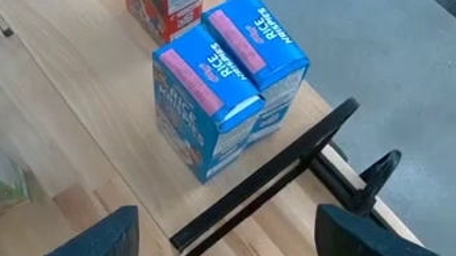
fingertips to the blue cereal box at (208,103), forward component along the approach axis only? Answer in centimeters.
approximately 16.1 centimeters
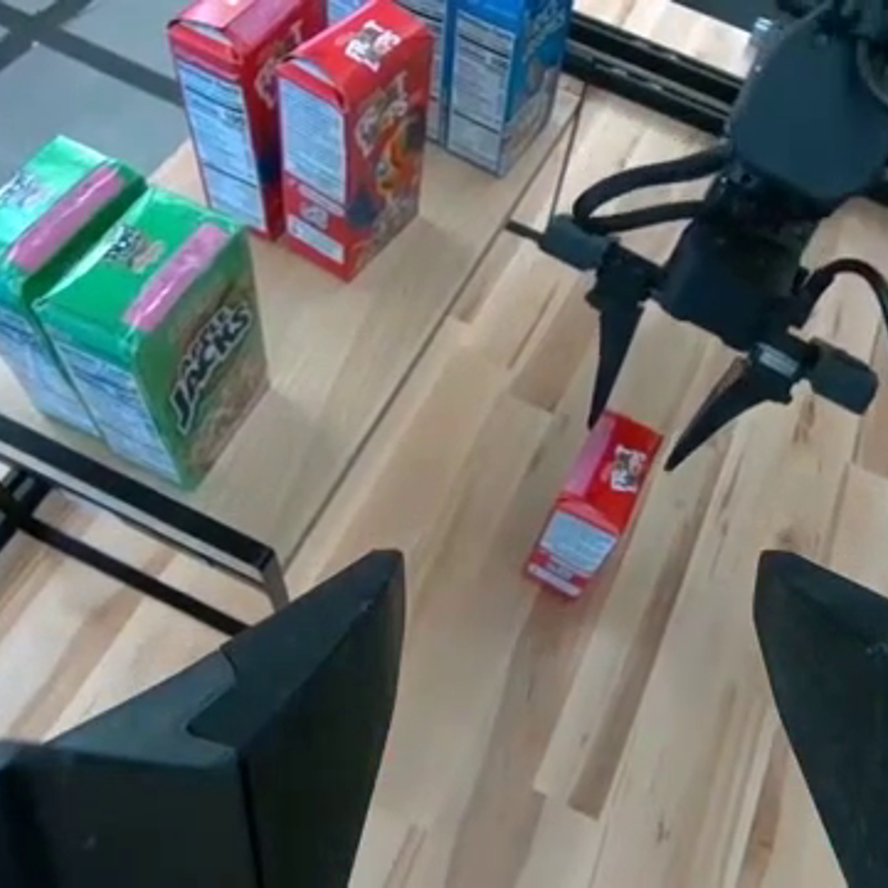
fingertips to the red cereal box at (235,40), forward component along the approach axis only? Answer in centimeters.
approximately 30.2 centimeters
